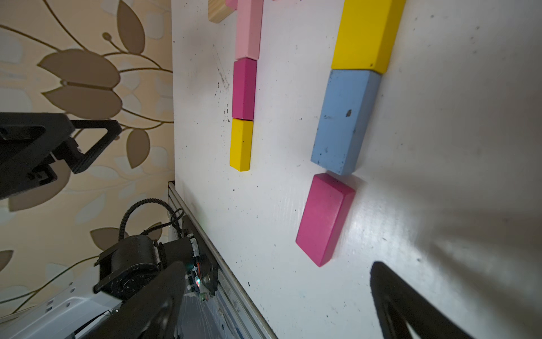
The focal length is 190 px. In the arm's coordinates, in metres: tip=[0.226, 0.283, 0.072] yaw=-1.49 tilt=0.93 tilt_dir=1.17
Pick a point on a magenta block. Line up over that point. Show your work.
Magenta block: pixel (323, 218)
Spot straight below the gripper: (346, 236)
Error right in the picture ≈ -0.010 m
Error up in the picture ≈ 0.013 m
Picture right, in the arm's axes = (cos(yaw), sin(yaw)) = (cos(-1.49), sin(-1.49)) = (0.081, -0.997)
Picture up, in the arm's axes = (-sin(yaw), cos(yaw)) = (0.997, 0.081)
Move = error right · picture right + error up · picture up = -0.010 · (0.081, -0.997) + 0.013 · (0.997, 0.081) = (0.012, 0.011) m
Goal = tip + move = (0.226, 0.283) + (0.012, 0.011) = (0.238, 0.294) m
Distance to move = √(0.012² + 0.011²) = 0.016 m
Already lined up (within 0.02 m)? 0.016 < 0.02, so yes
